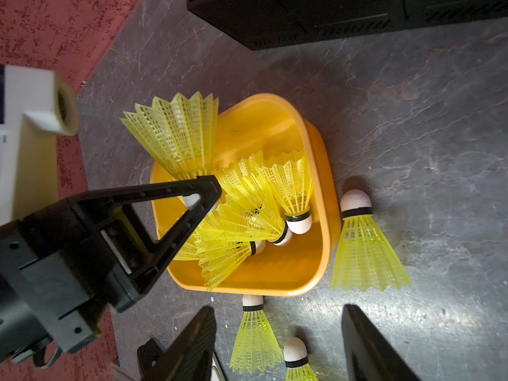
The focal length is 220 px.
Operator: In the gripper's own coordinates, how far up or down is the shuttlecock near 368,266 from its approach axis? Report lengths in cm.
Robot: It's 3 cm down in the gripper's frame.
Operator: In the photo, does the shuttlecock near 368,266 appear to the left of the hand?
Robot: No.
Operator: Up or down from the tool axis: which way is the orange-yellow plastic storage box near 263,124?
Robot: It's up in the gripper's frame.
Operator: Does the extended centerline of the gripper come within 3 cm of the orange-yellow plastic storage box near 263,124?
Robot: No.
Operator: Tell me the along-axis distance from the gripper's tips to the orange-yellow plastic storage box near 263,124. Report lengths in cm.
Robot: The orange-yellow plastic storage box near 263,124: 18 cm.
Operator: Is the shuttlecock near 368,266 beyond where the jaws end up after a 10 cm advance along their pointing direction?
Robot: No.
